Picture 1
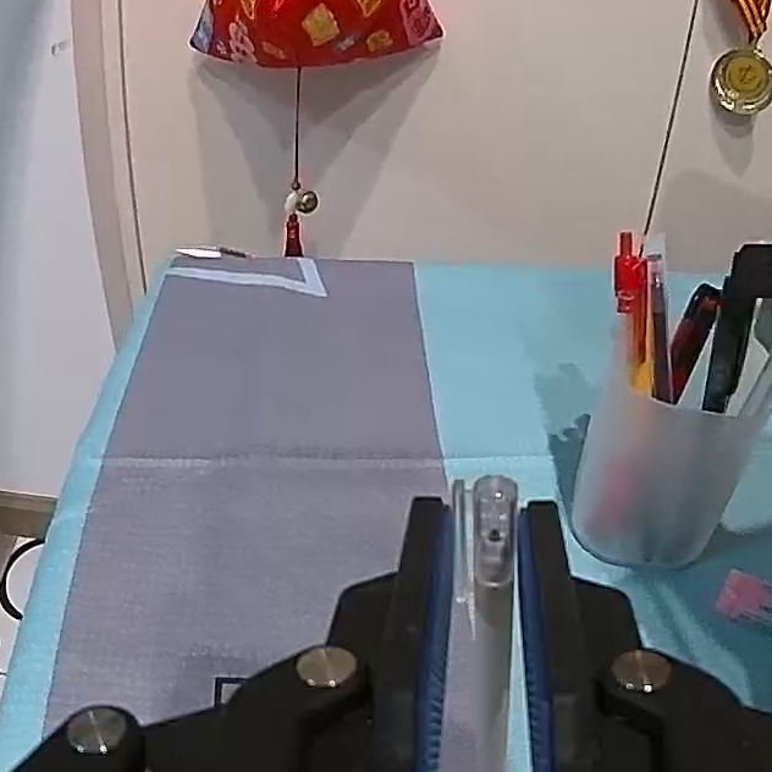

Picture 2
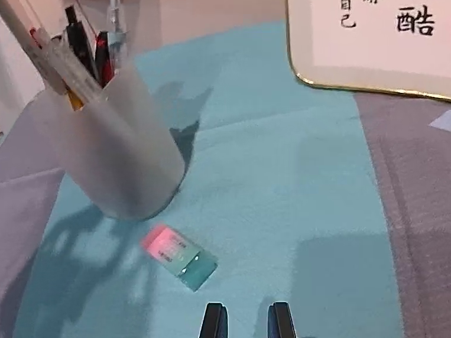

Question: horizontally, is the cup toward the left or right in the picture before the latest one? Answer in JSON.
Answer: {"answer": "right"}

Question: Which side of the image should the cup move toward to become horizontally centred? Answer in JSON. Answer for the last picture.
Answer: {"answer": "right"}

